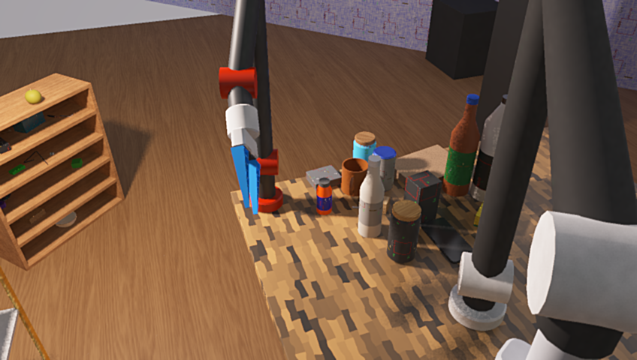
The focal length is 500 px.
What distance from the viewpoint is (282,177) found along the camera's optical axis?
2972mm

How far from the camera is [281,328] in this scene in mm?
1081

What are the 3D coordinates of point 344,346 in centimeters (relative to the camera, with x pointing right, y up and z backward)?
(5.4, -34.6, -104.4)

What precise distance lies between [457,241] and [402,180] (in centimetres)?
28.6

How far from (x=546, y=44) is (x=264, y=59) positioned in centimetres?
72.3

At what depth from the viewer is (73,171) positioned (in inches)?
99.17

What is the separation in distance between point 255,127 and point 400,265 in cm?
49.0

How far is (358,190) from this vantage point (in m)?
1.442

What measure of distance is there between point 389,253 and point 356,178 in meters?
0.267

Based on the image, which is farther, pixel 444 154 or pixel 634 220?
pixel 444 154

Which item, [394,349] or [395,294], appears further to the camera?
[395,294]

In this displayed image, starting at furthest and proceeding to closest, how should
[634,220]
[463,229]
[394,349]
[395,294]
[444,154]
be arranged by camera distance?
[444,154], [463,229], [395,294], [394,349], [634,220]

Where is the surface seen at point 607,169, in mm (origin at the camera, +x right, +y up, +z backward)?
(262, 9, -455)

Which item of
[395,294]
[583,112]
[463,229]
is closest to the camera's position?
[583,112]

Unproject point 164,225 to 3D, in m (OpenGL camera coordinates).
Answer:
(-0.804, -0.238, -2.627)

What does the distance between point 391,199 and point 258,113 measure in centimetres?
46.3

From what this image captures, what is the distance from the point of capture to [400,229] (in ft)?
3.835

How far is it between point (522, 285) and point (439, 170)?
447 mm

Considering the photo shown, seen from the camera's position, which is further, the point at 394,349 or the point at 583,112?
the point at 394,349

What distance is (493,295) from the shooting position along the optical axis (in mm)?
1021

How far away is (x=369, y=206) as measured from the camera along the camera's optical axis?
1.250 meters

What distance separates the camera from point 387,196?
1455 millimetres

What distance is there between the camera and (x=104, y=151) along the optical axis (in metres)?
2.614
